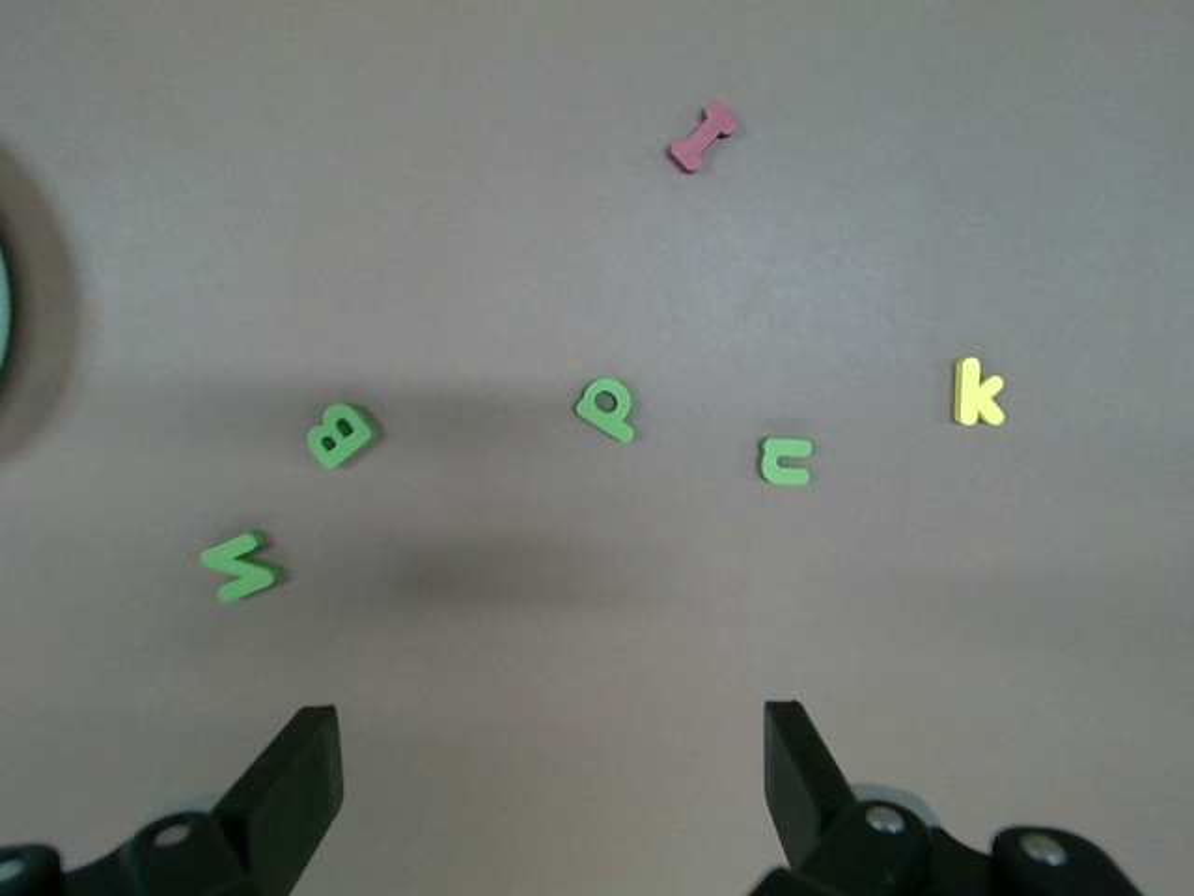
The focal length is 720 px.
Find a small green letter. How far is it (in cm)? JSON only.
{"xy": [607, 419], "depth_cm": 36.1}
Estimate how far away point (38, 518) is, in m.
0.377
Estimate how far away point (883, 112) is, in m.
0.345
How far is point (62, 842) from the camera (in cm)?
40.3
